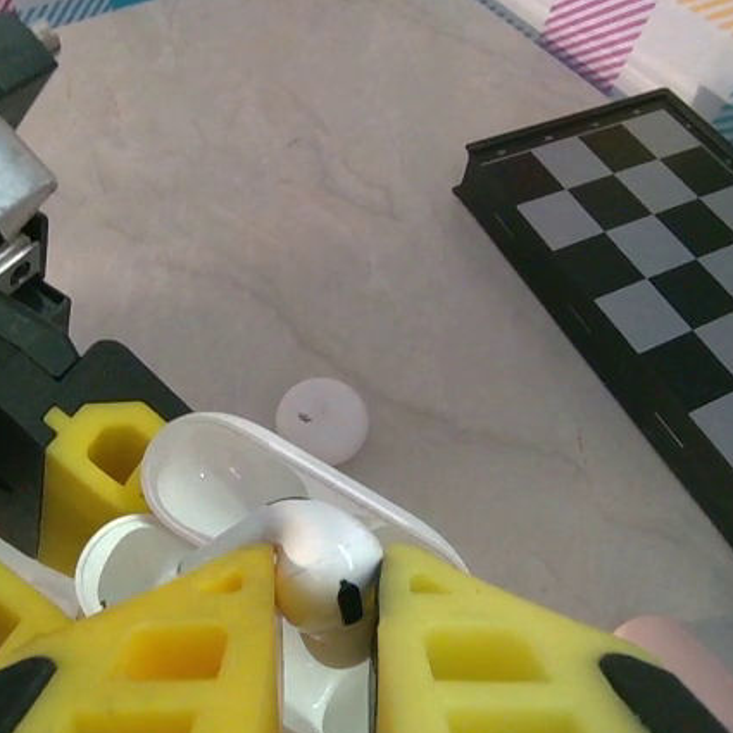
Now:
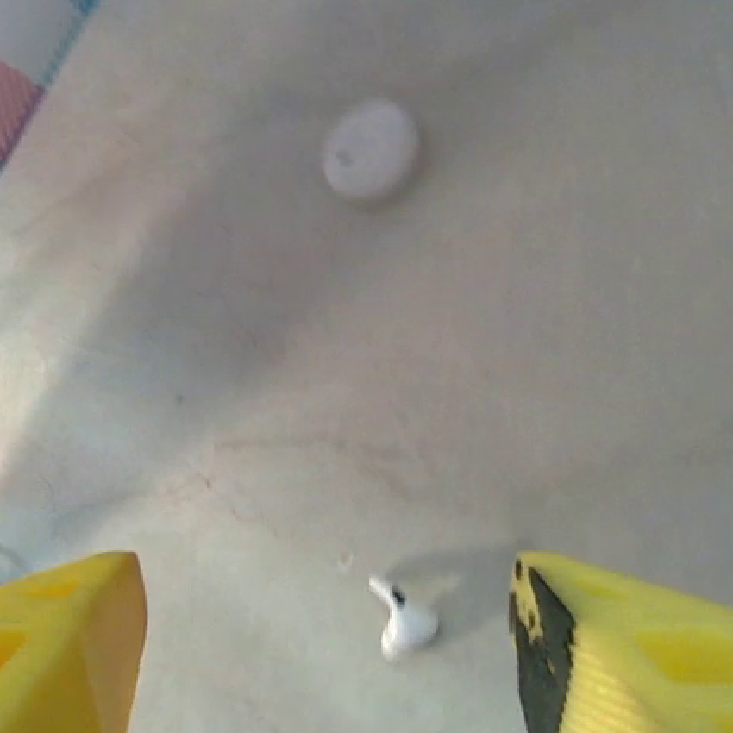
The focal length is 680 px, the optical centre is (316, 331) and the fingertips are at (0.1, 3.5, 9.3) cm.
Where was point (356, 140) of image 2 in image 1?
[320, 402]
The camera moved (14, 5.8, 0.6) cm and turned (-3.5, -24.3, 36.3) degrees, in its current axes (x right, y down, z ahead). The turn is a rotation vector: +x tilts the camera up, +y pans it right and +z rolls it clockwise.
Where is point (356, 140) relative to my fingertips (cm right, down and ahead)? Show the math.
Same point in image 1: (320, 402)
Lens distortion: small
Corrected for the turn = (320, 402) rotated by (3.5, 24.3, -36.3) degrees = (641, 254)
Parallax in x = 641 - 356 = 285 px
Pixels from centre = 641 - 316 = 325 px
Depth = (focal length * move right - pixels from centre * move ahead) / parallax = (680 * 14 - 325 * 0.6) / 285 = (9520 - 195) / 285 = 9325 / 285 = 32.7 cm
Right of the camera = (x - centre x) * depth / focal length = (356 - 316) * 32.7 / 680 = 1.9 cm
Down from the camera = (y - centre y) * depth / focal length = (140 - 331) * 32.7 / 680 = -9.2 cm
From the fingertips = (right, down, depth) - fingertips = (1.9, -9.2, 32.7) - (0.1, 3.5, 9.3) = (1.8, -12.7, 23.4) cm
Would the fingertips close on that exact spot? no
